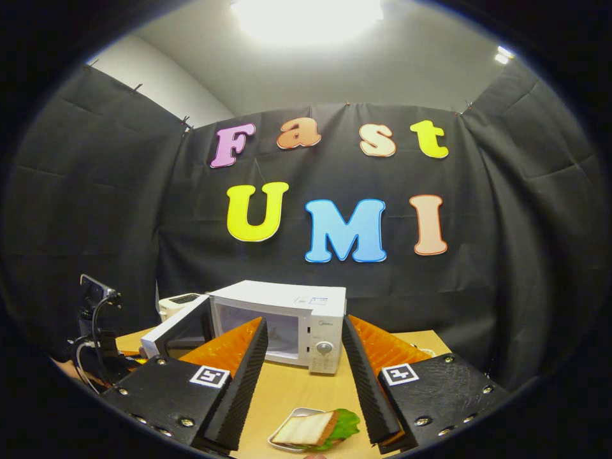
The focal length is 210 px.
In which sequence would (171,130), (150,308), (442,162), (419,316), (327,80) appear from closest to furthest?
(419,316) → (442,162) → (150,308) → (171,130) → (327,80)

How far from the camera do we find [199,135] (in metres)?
1.099

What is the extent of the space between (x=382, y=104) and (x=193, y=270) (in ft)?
4.920

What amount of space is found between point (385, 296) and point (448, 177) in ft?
2.293

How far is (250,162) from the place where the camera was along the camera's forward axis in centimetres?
99.8

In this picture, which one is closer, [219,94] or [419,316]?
[419,316]

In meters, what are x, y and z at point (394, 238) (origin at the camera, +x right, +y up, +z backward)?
(0.371, -0.043, -0.802)

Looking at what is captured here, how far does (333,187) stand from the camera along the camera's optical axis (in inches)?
35.02

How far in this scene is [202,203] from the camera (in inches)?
39.61

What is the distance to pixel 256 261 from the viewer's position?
900 mm

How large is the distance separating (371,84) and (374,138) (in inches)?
61.00

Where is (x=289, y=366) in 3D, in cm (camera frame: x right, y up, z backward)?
(-4.9, -46.3, -47.9)

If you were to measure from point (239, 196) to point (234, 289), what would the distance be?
0.539 meters

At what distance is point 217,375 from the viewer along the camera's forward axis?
0.061m

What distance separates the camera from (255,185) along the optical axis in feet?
3.172

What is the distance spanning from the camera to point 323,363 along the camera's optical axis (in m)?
0.422

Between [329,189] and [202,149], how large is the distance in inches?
33.58

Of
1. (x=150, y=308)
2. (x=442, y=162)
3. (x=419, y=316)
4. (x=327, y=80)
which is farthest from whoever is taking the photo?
(x=327, y=80)

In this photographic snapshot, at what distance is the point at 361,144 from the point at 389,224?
0.465m

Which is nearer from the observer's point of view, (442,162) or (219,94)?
(442,162)

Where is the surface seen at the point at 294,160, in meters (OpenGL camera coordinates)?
(-0.057, 0.384, -0.947)

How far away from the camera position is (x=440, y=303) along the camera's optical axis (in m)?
0.684

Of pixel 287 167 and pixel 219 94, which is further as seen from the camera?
pixel 219 94
